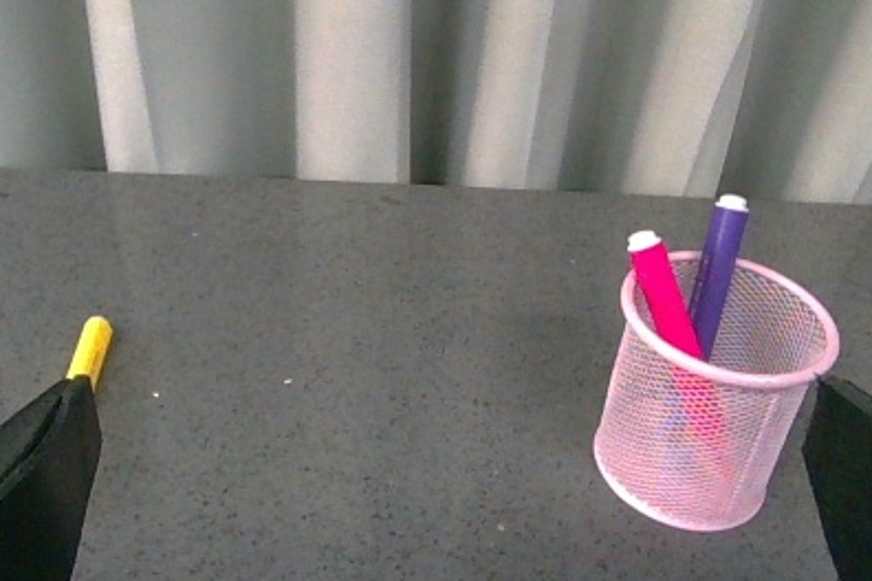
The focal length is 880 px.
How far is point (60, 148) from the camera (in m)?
0.69
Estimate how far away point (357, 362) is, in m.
0.49
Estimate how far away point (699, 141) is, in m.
0.64
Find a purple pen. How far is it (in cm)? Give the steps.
Location: (732, 214)
Edge pixels: (698, 337), (735, 197)
Size in pixels = sqrt((735 - 698)^2 + (337 - 197)^2) = 145 px
Actual size ≈ 6.5 cm
Distance from the camera = focal length * actual size / size in pixels = 880 * 6.5 / 145 = 39.4 cm
